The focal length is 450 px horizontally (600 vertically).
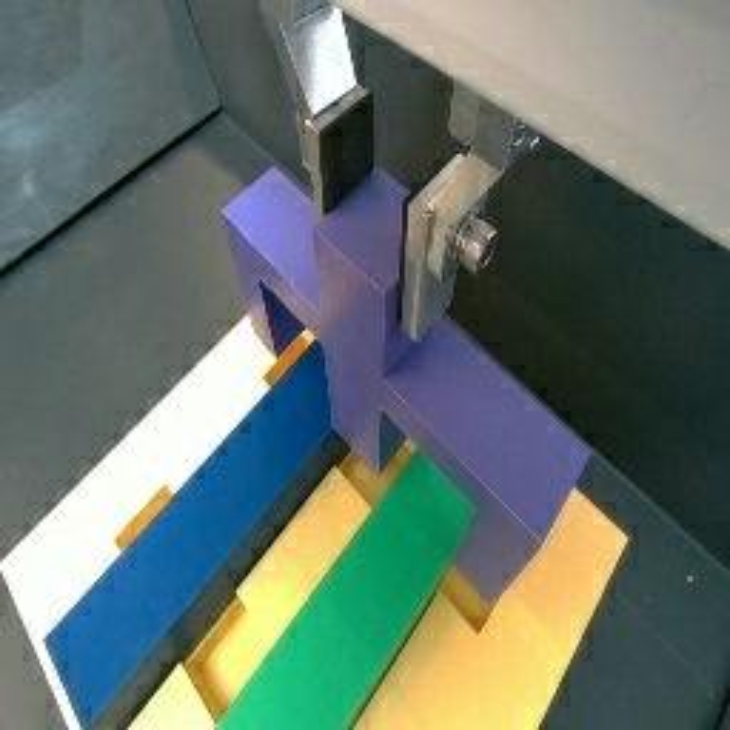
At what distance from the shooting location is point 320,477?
0.241 metres

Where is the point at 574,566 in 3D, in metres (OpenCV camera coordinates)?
(0.108, 0.075, 0.218)

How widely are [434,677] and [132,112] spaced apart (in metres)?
0.446

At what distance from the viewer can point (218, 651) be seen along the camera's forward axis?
8.97 inches

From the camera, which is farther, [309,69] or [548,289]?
[548,289]

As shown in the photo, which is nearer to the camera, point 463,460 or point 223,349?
point 463,460

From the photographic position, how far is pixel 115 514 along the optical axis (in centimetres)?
23.7

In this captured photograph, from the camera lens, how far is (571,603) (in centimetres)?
21.1

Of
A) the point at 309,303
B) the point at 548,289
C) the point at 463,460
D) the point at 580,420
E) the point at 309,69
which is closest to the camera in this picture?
the point at 309,69

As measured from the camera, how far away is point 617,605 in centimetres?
25.9

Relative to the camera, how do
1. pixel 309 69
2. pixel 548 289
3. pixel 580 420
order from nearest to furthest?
pixel 309 69 < pixel 548 289 < pixel 580 420

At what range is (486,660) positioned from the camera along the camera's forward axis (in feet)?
0.663

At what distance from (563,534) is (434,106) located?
0.198 m

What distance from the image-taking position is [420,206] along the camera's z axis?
11.6 centimetres

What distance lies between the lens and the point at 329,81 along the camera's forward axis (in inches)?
5.31

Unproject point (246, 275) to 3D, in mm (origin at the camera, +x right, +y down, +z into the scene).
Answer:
(-55, -33, 221)

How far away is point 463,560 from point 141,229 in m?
0.353

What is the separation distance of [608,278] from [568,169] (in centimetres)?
5.1

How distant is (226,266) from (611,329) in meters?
0.289

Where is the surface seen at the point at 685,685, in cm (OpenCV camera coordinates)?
(18.0, 13.2, 24.1)

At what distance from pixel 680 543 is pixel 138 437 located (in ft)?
1.082

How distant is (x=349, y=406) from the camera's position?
202 millimetres

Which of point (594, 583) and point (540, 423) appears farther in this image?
point (594, 583)
